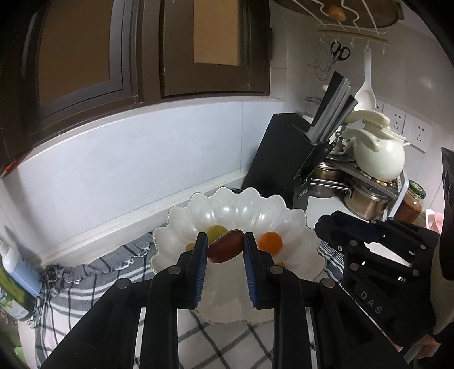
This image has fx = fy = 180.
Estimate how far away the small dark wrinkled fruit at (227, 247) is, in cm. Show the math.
True size ≈ 1.8 cm
Edge pixels: (220, 236), (233, 257)
Size in pixels = √((233 - 220)² + (257 - 236)²) = 25 px
Depth = focal length × true size / size in pixels = 180 × 1.8 / 25 = 13.0 cm
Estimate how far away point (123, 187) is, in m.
0.295
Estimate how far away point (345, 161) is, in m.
0.381
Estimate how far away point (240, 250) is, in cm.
12.1
